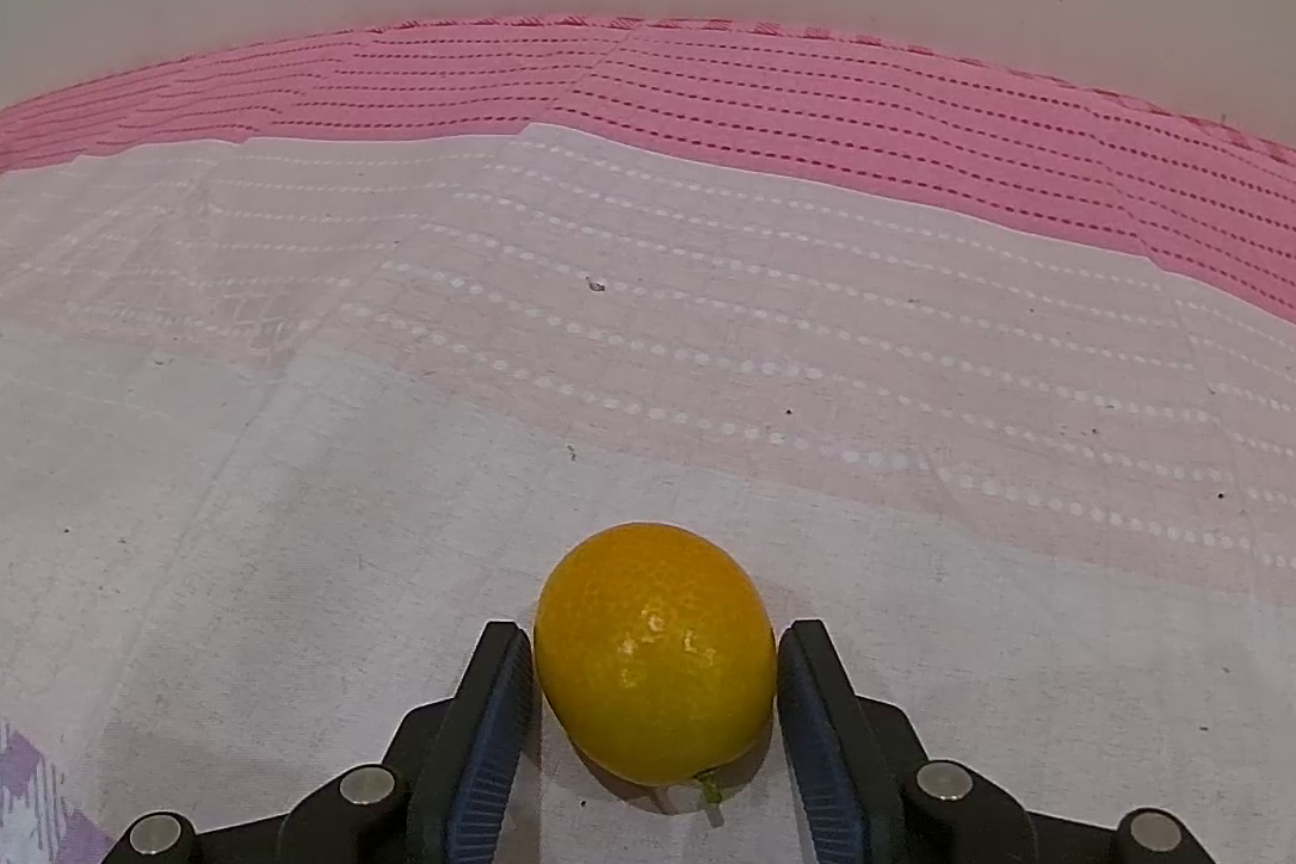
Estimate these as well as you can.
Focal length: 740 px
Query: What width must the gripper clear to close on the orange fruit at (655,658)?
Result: 3.5 centimetres
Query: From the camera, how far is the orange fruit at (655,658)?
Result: Around 9.7 centimetres.
